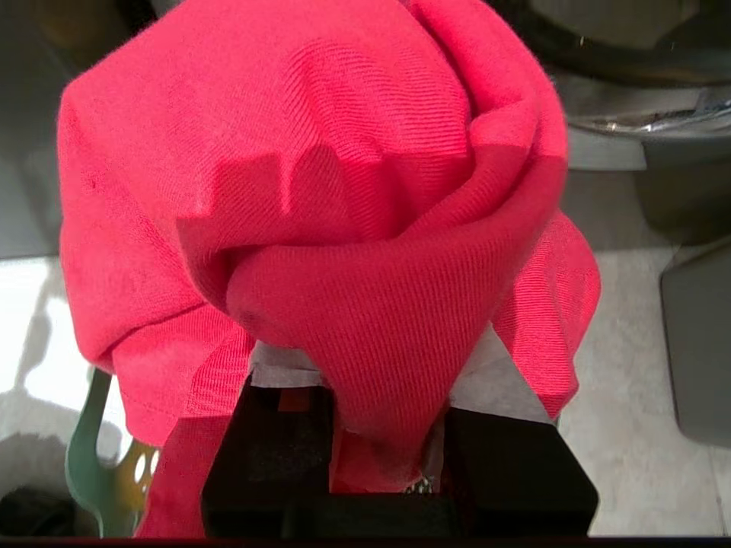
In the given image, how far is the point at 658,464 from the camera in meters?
0.673

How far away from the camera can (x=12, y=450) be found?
23.02 inches

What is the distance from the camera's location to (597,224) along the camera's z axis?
1.939 ft

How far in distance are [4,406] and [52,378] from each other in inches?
2.67

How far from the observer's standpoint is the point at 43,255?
62.3 centimetres

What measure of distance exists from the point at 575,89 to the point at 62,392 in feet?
2.136

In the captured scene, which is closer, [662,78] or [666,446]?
[662,78]

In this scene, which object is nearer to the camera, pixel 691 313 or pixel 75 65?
pixel 75 65

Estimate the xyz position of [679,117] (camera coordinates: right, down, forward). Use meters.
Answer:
(0.216, -0.108, 0.359)

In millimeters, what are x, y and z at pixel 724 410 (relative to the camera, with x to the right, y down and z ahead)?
(404, 155, 590)

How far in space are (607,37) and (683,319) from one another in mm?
466

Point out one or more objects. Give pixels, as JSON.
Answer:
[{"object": "pink garment", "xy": [310, 191]}]

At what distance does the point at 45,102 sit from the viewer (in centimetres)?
35.0

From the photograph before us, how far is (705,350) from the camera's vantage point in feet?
2.027

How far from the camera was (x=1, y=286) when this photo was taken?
62.9cm

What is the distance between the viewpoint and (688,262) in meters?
0.650

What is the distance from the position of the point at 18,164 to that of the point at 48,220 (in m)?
0.130
